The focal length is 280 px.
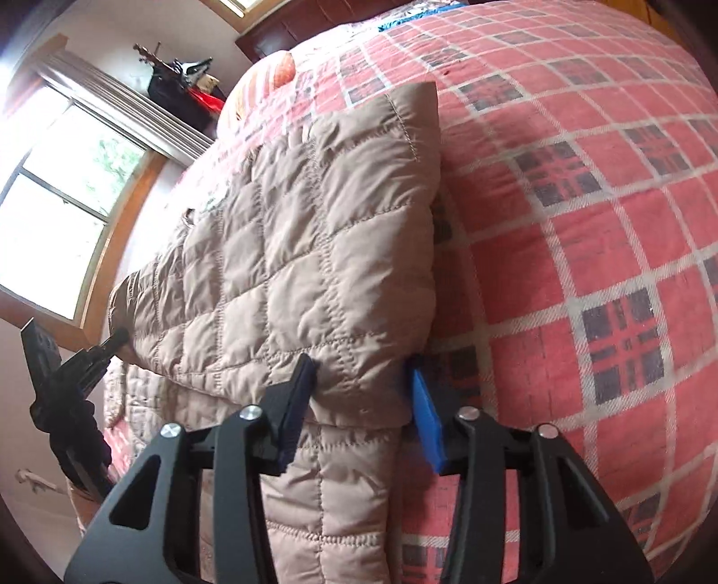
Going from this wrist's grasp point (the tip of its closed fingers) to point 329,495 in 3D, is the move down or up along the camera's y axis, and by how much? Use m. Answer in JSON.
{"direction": "down", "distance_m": 0.068}

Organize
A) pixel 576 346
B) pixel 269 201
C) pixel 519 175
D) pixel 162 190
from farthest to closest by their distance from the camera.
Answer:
pixel 162 190 → pixel 269 201 → pixel 519 175 → pixel 576 346

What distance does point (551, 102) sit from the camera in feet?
0.38

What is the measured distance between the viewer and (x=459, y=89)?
163 millimetres

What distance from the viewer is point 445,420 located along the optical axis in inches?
2.84

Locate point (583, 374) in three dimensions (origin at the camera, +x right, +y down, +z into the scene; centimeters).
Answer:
(9.4, 3.4, 8.3)

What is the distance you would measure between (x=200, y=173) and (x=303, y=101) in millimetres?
312

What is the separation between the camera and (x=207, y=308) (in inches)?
6.97

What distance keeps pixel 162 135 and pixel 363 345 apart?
219.8 centimetres

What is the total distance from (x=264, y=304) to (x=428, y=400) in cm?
9.9

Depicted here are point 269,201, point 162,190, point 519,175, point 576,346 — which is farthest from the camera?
point 162,190

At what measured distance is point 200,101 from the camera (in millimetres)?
1522

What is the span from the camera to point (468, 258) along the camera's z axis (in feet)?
0.43

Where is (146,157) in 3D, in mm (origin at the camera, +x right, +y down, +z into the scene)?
(-1594, -1011, 1374)

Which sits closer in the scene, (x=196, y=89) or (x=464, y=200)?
(x=464, y=200)

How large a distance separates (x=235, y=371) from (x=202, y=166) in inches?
21.60

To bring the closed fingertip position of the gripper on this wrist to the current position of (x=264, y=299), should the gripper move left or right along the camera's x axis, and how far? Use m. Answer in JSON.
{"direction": "left", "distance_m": 0.054}

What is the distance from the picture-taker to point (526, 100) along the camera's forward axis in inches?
5.04

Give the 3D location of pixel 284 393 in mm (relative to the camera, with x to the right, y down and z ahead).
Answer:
(-27, 35, 89)

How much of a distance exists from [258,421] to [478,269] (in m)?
0.12

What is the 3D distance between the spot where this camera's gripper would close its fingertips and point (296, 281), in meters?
0.05

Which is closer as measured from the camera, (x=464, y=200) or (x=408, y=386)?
(x=408, y=386)

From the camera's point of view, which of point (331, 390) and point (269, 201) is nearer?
point (331, 390)

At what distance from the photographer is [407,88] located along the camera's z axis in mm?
126

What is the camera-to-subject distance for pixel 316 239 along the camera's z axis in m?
0.13

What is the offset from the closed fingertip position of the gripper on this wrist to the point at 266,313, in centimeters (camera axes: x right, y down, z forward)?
(-5.1, -2.6, 1.0)
